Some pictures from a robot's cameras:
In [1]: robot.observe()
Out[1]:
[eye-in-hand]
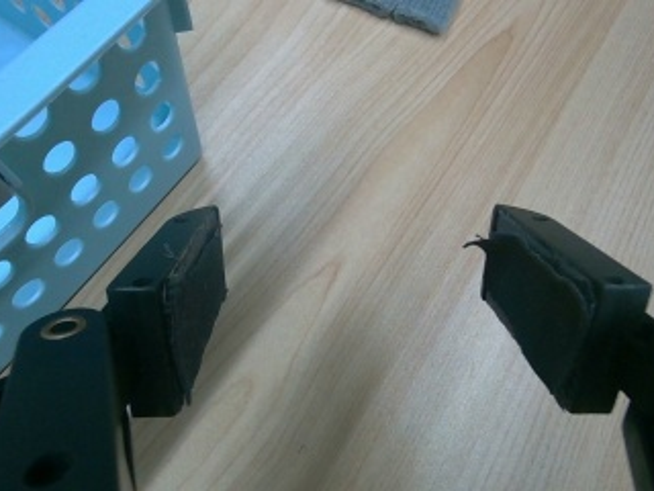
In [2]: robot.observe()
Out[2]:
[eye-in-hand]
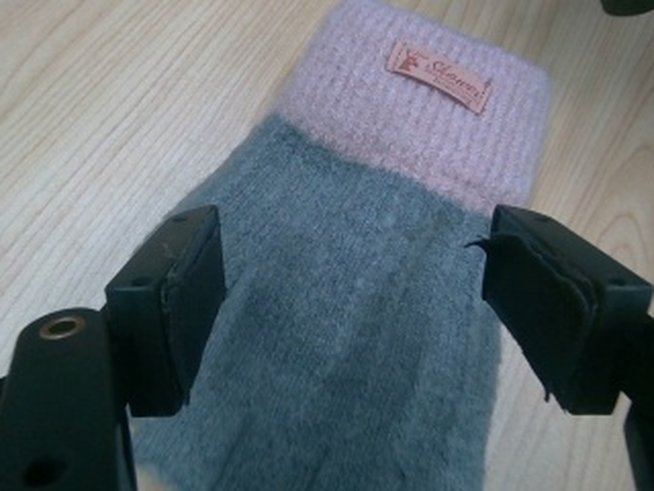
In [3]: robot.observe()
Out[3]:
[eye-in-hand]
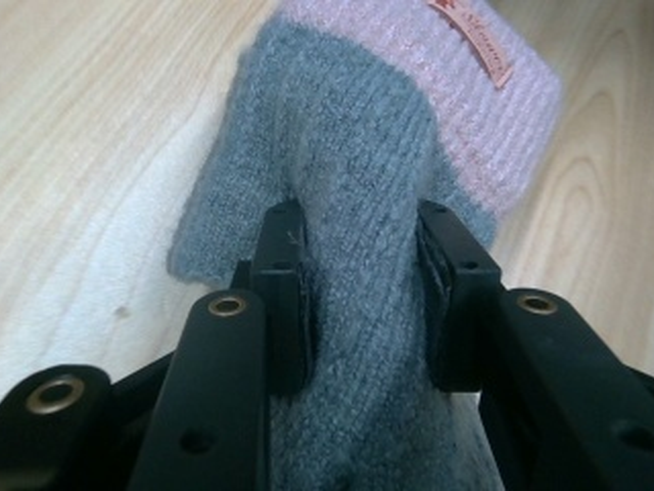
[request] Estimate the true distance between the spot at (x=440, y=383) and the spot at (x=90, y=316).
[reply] 10.2 cm
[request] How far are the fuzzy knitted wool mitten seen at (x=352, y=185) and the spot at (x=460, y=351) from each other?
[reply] 3.4 cm
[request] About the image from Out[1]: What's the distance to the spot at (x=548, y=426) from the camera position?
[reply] 14.1 cm
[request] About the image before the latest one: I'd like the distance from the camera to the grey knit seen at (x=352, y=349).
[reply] 11.8 cm
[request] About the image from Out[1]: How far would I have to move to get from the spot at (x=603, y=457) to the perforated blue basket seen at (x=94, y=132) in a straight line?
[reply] 17.5 cm
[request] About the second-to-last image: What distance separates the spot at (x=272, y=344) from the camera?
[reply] 11.6 cm
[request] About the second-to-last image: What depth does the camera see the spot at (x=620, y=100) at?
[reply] 19.0 cm
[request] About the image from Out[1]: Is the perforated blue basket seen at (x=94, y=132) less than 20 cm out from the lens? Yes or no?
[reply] yes
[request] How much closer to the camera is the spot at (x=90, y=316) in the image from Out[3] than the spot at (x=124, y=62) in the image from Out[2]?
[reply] 3.9 cm
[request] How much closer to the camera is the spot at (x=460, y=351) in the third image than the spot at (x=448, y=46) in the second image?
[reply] 5.9 cm
